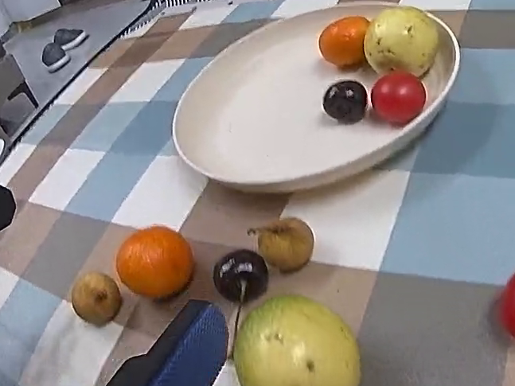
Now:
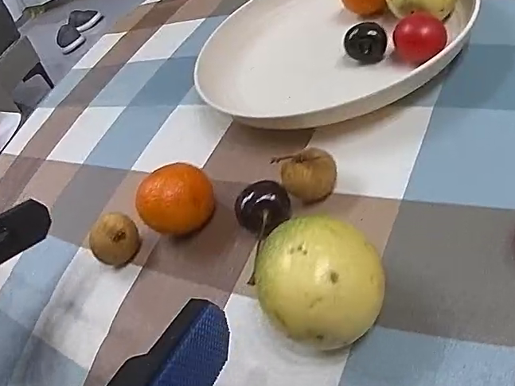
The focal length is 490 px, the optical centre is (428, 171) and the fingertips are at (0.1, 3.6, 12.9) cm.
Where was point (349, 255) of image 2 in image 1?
[325, 343]
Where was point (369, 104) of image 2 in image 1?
[347, 170]
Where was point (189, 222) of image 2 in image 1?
[168, 287]
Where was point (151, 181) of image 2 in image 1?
[131, 245]
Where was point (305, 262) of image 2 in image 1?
[281, 350]
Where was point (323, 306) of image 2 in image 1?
out of view
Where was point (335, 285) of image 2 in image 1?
[311, 373]
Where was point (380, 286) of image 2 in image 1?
[356, 366]
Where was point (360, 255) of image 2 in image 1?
[335, 342]
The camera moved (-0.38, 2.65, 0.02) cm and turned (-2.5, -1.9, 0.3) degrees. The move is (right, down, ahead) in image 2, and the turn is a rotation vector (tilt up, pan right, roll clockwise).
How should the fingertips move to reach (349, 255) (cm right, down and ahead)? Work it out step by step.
In image 1: (325, 343)
Lens distortion: too large to triangulate
Estimated depth: about 18.2 cm
Right of the camera = (x - centre x) * depth / focal length = (349 - 428) * 18.2 / 490 = -2.9 cm
Down from the camera = (y - centre y) * depth / focal length = (255 - 171) * 18.2 / 490 = 3.1 cm
From the fingertips = (right, down, depth) - fingertips = (-2.9, 3.1, 18.2) - (0.1, 3.6, 12.9) = (-3.0, -0.5, 5.3) cm
Between the fingers? no
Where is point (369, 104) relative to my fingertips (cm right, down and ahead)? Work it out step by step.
In image 1: (347, 170)
Lens distortion: small
Without the rotation = (347, 170) rotated by (2.5, 1.9, -0.3) degrees = (363, 149)
Parallax in y = 149 - 104 = 45 px
Pixels from centre = 149 - 171 = -22 px
Depth = (focal length * move down - pixels from centre * move ahead) / parallax = (490 * 2.65 - (-22) * 0.02) / 45 = (1298.5 - (-0.44)) / 45 = 1298.94 / 45 = 28.9 cm
Right of the camera = (x - centre x) * depth / focal length = (369 - 428) * 28.9 / 490 = -3.5 cm
Down from the camera = (y - centre y) * depth / focal length = (104 - 171) * 28.9 / 490 = -4.0 cm
From the fingertips = (right, down, depth) - fingertips = (-3.5, -4.0, 28.9) - (0.1, 3.6, 12.9) = (-3.6, -7.6, 16.0) cm
Between the fingers? no
